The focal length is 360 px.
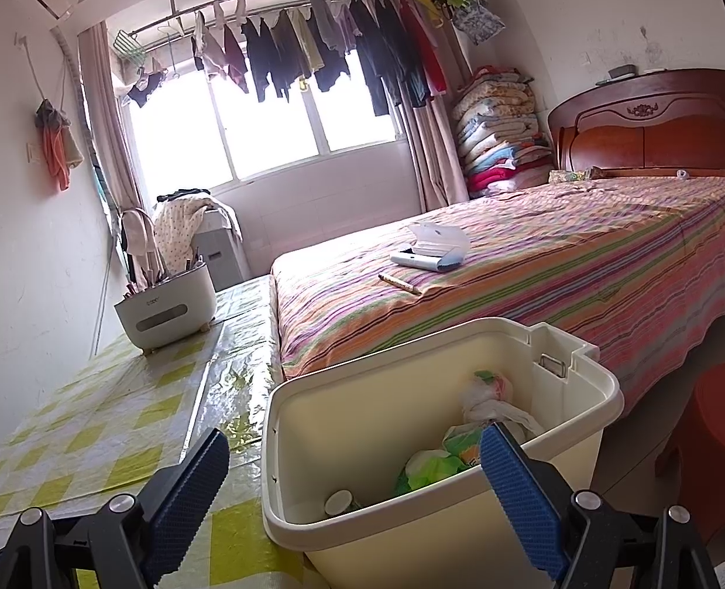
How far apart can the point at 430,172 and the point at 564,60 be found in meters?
1.486

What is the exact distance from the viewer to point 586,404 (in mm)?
197

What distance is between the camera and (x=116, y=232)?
1580 millimetres

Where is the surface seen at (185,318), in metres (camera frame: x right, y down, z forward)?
(-0.332, 0.039, 0.617)

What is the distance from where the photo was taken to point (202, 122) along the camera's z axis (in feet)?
8.293

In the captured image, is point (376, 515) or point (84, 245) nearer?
point (376, 515)

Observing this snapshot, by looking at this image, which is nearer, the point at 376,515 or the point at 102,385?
the point at 376,515

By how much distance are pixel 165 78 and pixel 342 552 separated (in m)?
2.499

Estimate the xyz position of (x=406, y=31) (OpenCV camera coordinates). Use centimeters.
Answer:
(34.6, -205.3, 222.9)

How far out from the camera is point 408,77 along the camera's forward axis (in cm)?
236.2

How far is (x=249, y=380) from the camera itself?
0.347 m

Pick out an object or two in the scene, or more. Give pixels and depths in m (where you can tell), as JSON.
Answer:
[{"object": "green wrapper", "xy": [428, 466], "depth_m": 0.239}, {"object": "small round cup", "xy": [337, 500], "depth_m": 0.280}, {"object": "pencil case", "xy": [431, 250]}, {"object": "cream trash bin", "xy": [413, 548], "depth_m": 0.147}, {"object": "striped bed", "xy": [560, 262], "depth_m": 0.498}]

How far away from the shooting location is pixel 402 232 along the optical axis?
1178mm

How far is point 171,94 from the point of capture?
2375 millimetres

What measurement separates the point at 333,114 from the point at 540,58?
178.1 centimetres

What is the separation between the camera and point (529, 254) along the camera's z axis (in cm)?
50.8

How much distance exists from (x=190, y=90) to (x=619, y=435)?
3392 millimetres

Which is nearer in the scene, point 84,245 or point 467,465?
point 467,465
